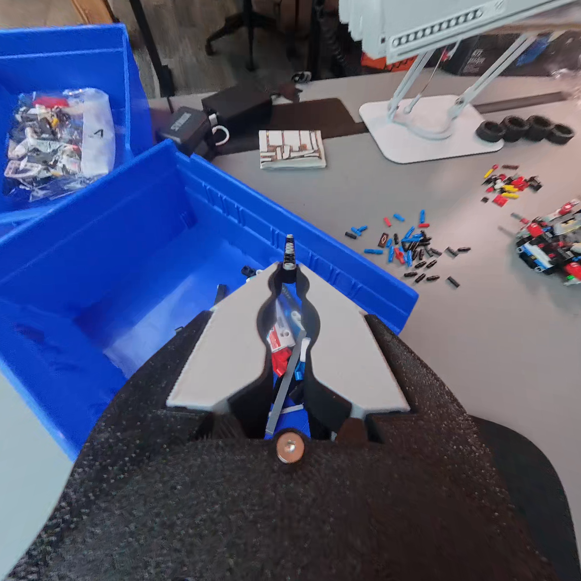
Which sits further from the lens, pixel (432, 90) or pixel (401, 170)? Tell me briefly. It's pixel (432, 90).
Which is nearest the camera out of pixel (137, 165) and pixel (66, 2)? Tell me briefly. Pretty sure it's pixel (137, 165).
distance from pixel (33, 199) to pixel (137, 165)? (Unit: cm) Tell me briefly. About 20.7 centimetres apart.
please estimate depth for pixel (257, 336)
(Unit: cm) Tell me briefly. Approximately 8.5 centimetres.
Depth reading at pixel (384, 319)? (Unit: cm) Tell me briefly. Roughly 22.0 centimetres.
Determine whether pixel (33, 199) is positioned at a distance of less than 70 centimetres from the camera. (Y/N) Y
